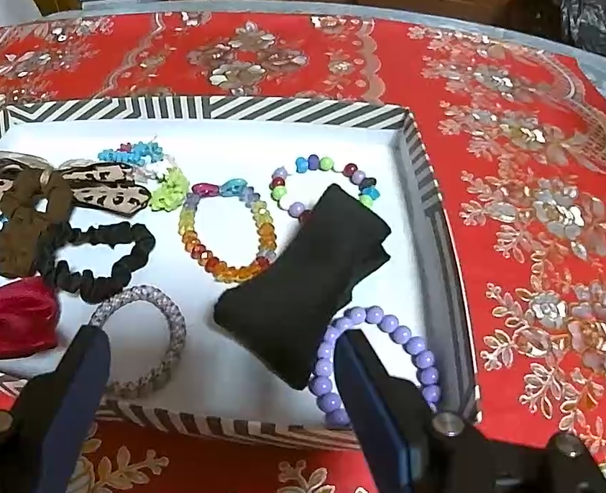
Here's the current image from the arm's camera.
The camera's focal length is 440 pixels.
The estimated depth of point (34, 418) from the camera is 6.7 cm.
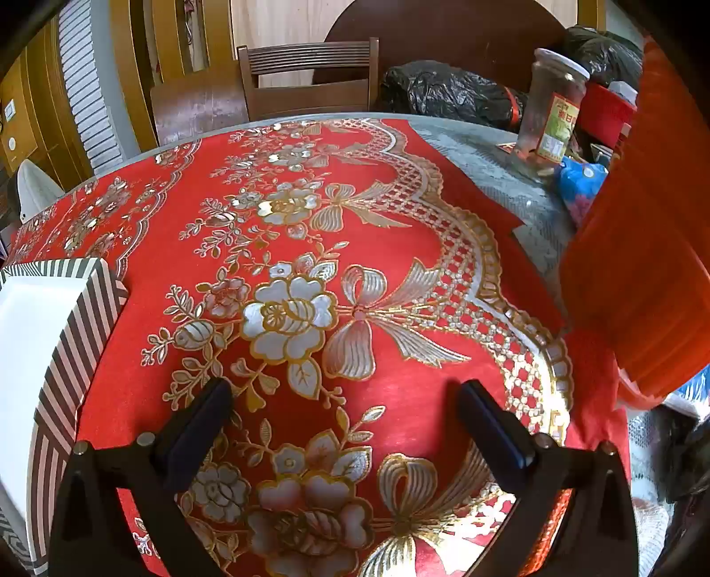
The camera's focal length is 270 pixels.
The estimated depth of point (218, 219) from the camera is 19.0 cm.
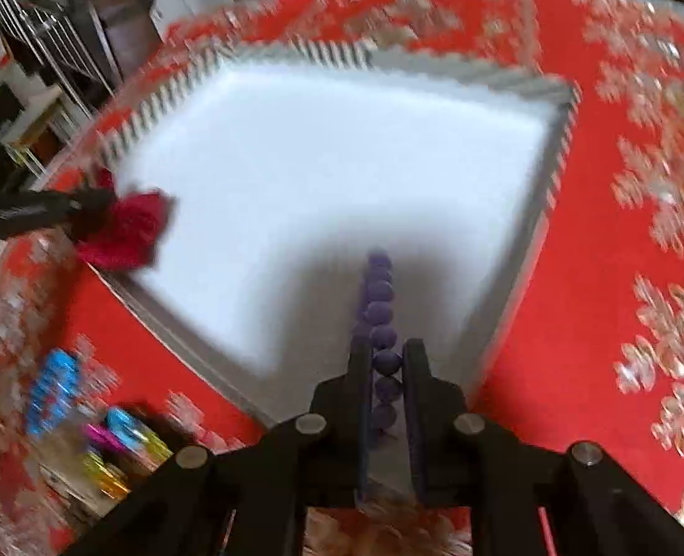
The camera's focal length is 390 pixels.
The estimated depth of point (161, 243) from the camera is 24.0 cm.
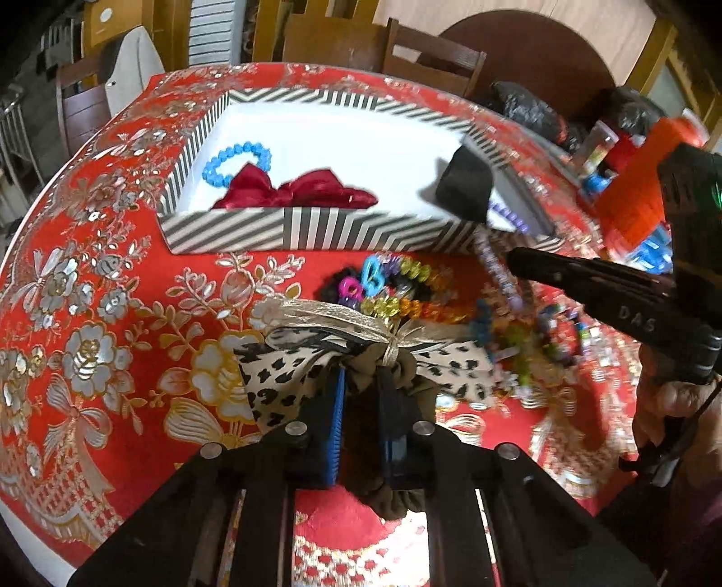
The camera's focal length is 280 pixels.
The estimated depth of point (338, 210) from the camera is 14.8 cm.
